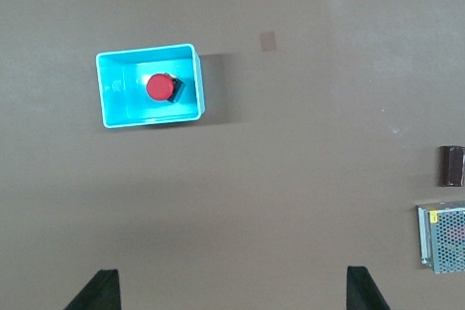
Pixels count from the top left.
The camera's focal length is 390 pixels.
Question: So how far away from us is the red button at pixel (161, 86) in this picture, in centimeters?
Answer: That's 53 centimeters.

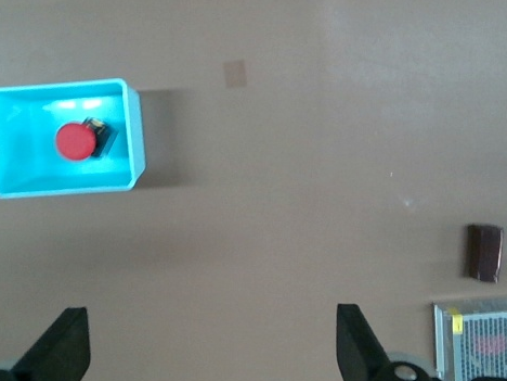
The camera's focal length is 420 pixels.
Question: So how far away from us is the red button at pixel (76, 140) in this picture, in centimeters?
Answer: That's 40 centimeters.

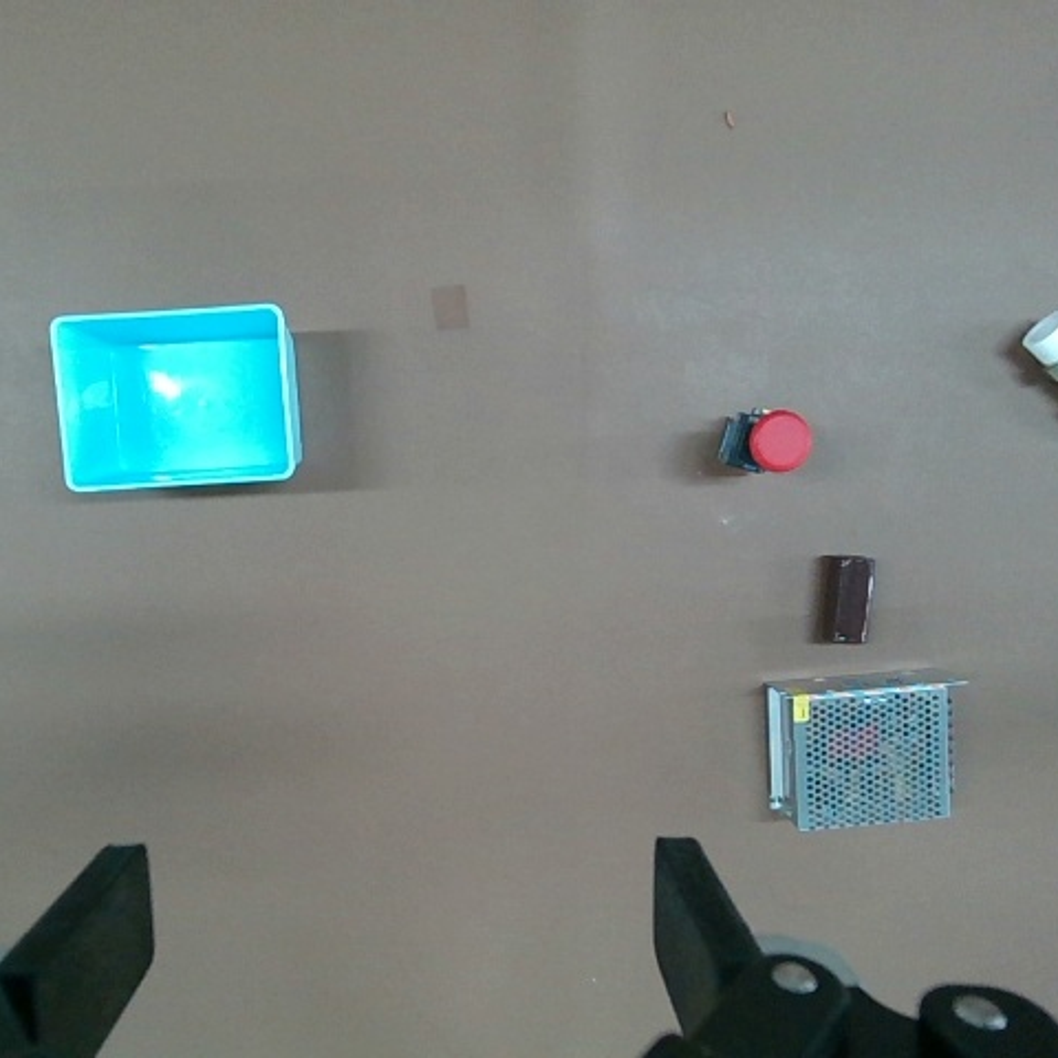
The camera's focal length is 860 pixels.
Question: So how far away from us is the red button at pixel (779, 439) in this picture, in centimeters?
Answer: That's 53 centimeters.

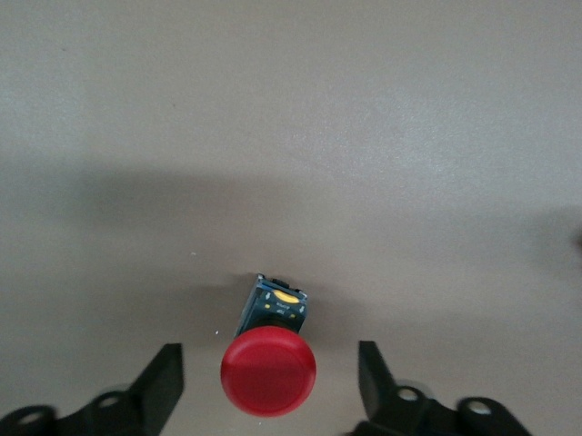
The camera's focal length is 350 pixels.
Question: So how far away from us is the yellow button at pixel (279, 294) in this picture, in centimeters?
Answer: That's 17 centimeters.

